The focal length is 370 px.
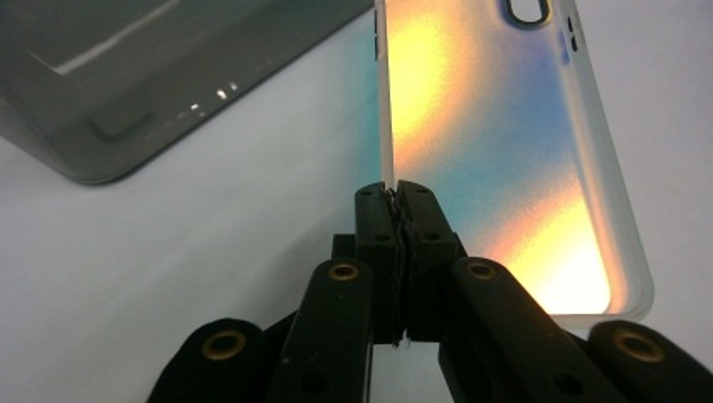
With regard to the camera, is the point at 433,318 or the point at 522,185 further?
the point at 522,185

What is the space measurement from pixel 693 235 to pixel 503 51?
0.365ft

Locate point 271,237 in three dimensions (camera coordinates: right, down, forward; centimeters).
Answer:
(-3.2, 1.4, 13.8)

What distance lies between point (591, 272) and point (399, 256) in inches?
3.08

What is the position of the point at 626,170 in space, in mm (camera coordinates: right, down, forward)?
(112, -13, 151)

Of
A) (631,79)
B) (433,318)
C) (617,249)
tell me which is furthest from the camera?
(631,79)

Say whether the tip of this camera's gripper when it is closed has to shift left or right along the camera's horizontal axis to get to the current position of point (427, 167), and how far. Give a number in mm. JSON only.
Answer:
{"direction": "right", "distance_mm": 19}

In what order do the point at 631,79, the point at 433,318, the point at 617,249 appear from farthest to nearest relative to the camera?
the point at 631,79 > the point at 617,249 > the point at 433,318

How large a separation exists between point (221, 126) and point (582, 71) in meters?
0.170

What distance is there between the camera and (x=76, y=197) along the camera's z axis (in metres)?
0.144

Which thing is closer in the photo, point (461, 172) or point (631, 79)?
point (461, 172)

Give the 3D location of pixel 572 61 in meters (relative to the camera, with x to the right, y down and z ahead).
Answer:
(0.105, -0.068, 0.176)

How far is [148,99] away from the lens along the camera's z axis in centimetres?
16.5

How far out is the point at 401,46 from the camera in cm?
17.8

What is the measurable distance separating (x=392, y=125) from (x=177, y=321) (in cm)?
11.3

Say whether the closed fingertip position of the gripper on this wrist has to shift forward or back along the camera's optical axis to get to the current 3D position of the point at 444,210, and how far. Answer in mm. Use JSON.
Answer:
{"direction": "forward", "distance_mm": 22}

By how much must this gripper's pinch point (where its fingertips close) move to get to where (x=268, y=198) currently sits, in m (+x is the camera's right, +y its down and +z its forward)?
(-0.045, -0.009, 0.032)

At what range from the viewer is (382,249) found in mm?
80

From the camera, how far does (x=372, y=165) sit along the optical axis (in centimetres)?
15.0

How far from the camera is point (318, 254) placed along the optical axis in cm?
13.6

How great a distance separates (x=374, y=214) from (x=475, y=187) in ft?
0.208

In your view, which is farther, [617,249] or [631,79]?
[631,79]

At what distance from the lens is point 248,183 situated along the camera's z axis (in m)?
0.148

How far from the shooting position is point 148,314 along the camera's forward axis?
0.125 meters

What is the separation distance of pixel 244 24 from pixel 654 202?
0.204m

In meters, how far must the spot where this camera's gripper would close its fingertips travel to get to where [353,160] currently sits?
0.048

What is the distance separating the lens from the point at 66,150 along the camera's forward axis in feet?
0.503
